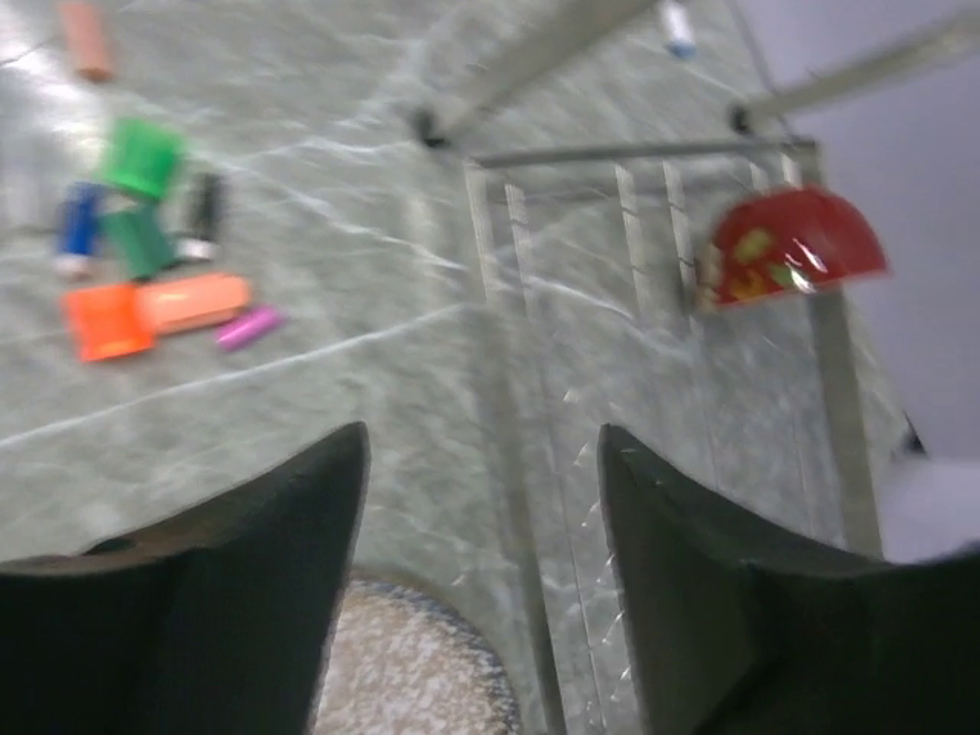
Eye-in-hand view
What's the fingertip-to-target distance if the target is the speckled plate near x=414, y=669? 24.7 cm
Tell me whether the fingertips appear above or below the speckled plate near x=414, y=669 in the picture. above
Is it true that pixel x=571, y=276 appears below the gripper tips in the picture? no
